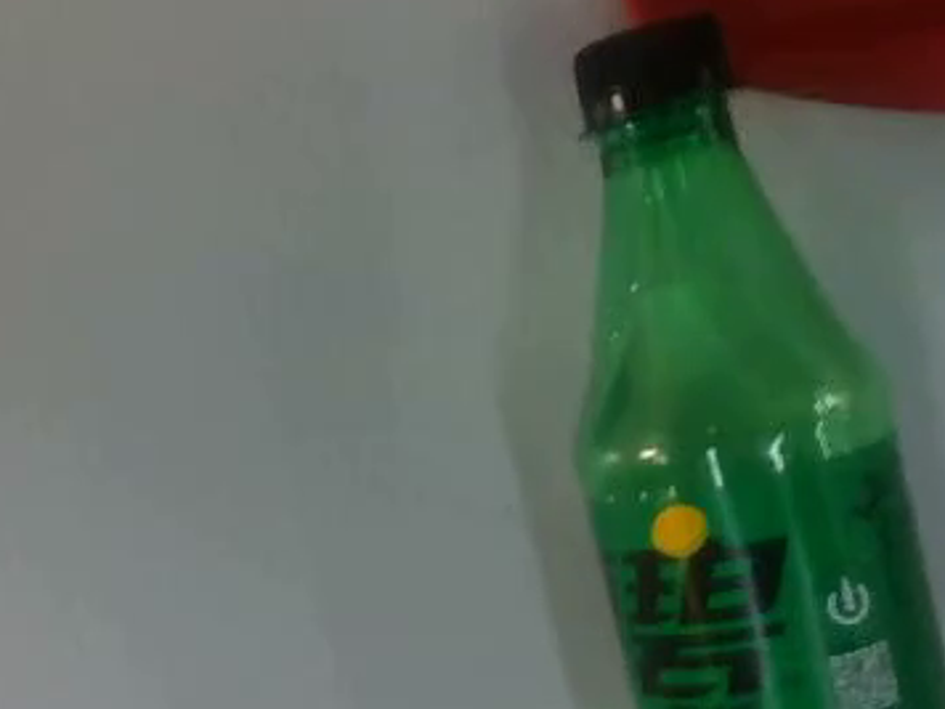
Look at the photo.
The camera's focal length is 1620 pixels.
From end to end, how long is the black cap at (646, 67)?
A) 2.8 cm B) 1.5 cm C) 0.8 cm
A) 2.8 cm
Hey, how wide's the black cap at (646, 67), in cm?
1.5 cm
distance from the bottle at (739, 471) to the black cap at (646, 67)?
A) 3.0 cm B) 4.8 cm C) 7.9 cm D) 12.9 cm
C) 7.9 cm
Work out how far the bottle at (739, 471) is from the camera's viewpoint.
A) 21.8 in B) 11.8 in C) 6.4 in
B) 11.8 in
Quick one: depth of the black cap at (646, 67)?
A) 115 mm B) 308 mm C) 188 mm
B) 308 mm
